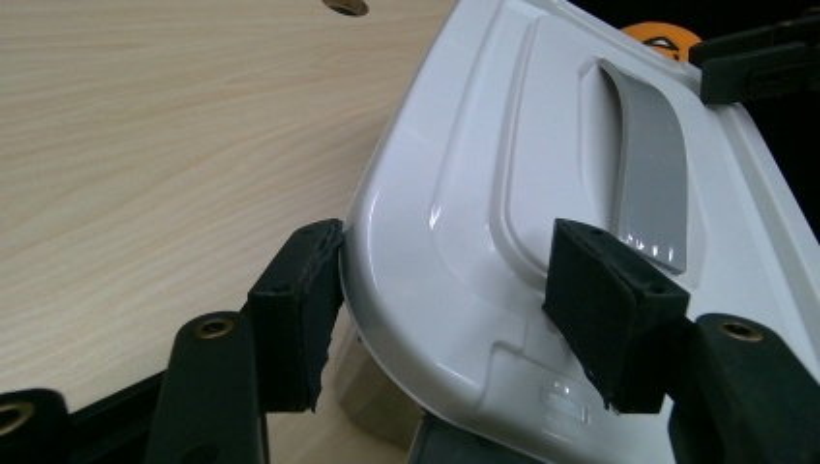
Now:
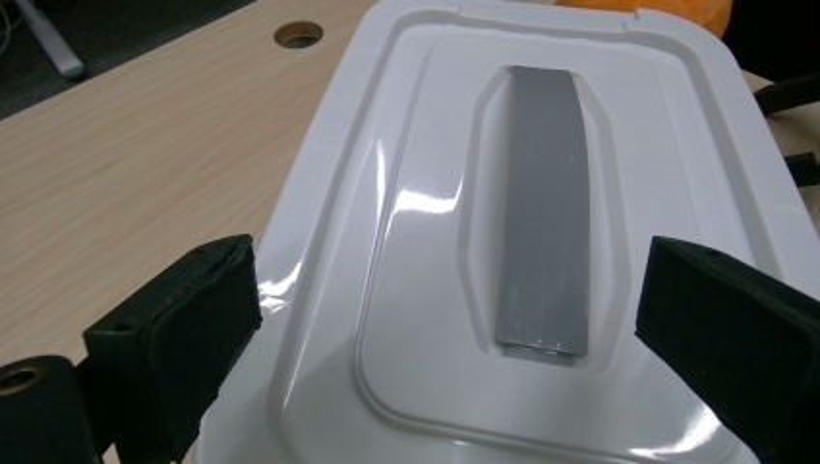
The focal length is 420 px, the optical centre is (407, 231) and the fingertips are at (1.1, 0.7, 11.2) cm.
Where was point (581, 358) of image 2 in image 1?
[682, 274]
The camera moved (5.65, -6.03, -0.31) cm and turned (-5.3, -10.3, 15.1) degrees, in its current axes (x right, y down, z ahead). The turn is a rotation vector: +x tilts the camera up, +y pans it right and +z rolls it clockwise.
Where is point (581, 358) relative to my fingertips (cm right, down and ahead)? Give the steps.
In image 1: (682, 274)
Lens distortion: small
Corrected for the turn = (682, 274) rotated by (5.3, 10.3, -15.1) degrees = (803, 143)
Parallax in x = 803 − 581 = 222 px
Pixels from centre = 803 − 407 = 396 px
Depth = (focal length × move right − pixels from centre × move ahead) ÷ parallax = (420 × 5.65 − 396 × (-0.31)) ÷ 222 = (2373 − (-122.76)) ÷ 222 = 2495.76 ÷ 222 = 11.2 cm
Right of the camera = (x − centre x) × depth ÷ focal length = (581 − 407) × 11.2 ÷ 420 = 4.6 cm
Down from the camera = (y − centre y) × depth ÷ focal length = (358 − 231) × 11.2 ÷ 420 = 3.4 cm
From the fingertips = (right, down, depth) − fingertips = (4.6, 3.4, 11.2) − (1.1, 0.7, 11.2) = (3.5, 2.7, 0.0) cm
Between the fingers? no
